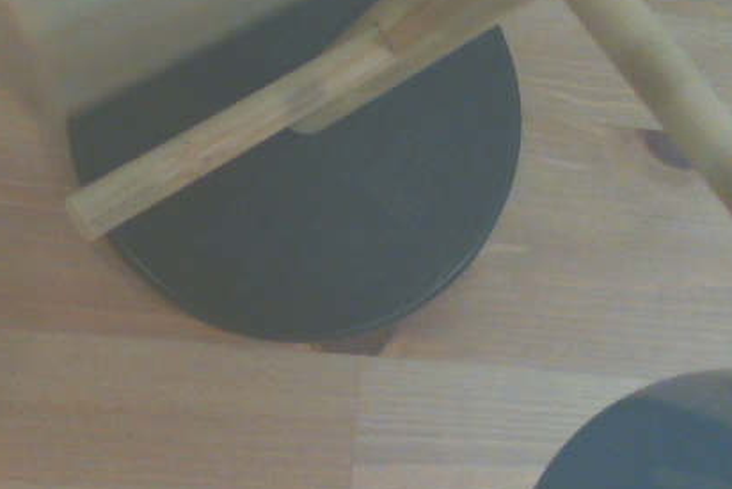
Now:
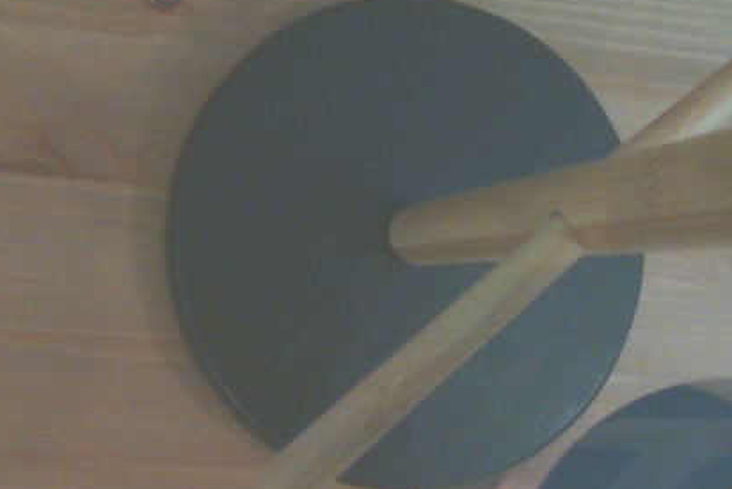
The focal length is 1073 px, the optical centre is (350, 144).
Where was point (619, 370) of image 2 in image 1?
[508, 238]
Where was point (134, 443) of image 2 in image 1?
[44, 286]
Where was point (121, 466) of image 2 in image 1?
[32, 307]
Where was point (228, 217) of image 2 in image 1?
[135, 77]
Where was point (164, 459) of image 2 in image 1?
[73, 302]
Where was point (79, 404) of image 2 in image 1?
out of view
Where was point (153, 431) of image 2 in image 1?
[63, 276]
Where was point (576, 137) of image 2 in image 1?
hidden
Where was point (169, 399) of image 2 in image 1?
[79, 247]
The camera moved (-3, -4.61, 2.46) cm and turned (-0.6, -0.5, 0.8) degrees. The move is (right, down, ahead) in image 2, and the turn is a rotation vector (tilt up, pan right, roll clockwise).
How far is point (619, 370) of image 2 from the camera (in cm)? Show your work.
Same point in image 1: (508, 238)
Lens distortion: small
Without the rotation = (508, 238) rotated by (0.6, 0.5, -0.8) degrees = (519, 225)
Parallax in y = 225 - 370 = -145 px
Pixels from centre = 225 - 144 = 81 px
Depth = (focal length × move down - pixels from centre × move ahead) / parallax = (1073 × (-4.61) - 81 × 2.46) / (-145) = (-4946.53 - 199.26) / (-145) = -5145.79 / (-145) = 35.5 cm
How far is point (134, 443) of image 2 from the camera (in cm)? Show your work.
Same point in image 1: (44, 286)
Lens distortion: small
Without the rotation = (44, 286) rotated by (0.6, 0.5, -0.8) degrees = (56, 278)
Parallax in y = 278 - 443 = -165 px
Pixels from centre = 278 - 144 = 134 px
Depth = (focal length × move down - pixels from centre × move ahead) / parallax = (1073 × (-4.61) - 134 × 2.46) / (-165) = (-4946.53 - 329.64) / (-165) = -5276.17 / (-165) = 32.0 cm
